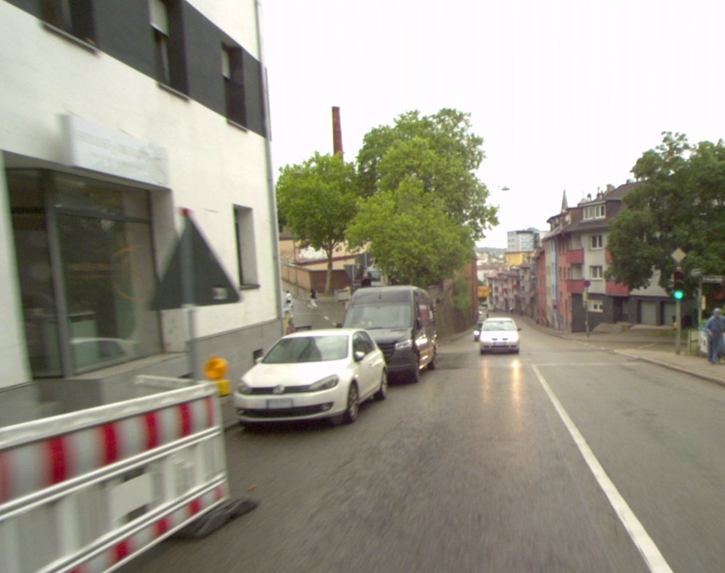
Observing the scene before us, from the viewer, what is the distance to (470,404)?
10.9 m

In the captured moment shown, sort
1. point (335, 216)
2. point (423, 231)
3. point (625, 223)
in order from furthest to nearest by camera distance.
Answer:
point (335, 216), point (423, 231), point (625, 223)

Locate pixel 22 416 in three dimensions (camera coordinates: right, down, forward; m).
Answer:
(-3.55, 1.47, 7.43)

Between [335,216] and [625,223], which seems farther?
[335,216]

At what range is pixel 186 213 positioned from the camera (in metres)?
11.1

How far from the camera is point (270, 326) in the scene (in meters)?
14.3

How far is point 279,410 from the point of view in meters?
8.66

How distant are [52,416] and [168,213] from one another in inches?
144

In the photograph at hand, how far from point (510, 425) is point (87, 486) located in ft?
20.5

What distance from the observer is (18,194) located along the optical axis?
9.92 m

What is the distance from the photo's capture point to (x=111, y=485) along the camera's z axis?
12.9 ft

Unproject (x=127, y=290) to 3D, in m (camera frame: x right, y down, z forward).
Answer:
(-3.62, 0.11, 10.84)

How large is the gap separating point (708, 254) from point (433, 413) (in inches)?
1008

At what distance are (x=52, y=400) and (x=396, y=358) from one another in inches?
280

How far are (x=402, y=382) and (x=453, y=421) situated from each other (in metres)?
5.36

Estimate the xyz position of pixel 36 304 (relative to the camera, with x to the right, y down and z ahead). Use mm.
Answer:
(-4592, 320, 10143)

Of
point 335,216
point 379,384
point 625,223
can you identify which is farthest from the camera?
point 335,216

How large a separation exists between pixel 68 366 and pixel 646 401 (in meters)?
9.02

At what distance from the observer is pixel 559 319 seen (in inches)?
2520

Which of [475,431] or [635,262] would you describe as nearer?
[475,431]

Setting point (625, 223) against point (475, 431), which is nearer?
point (475, 431)

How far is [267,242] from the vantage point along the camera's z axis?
14.3 m

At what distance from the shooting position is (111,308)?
1174cm
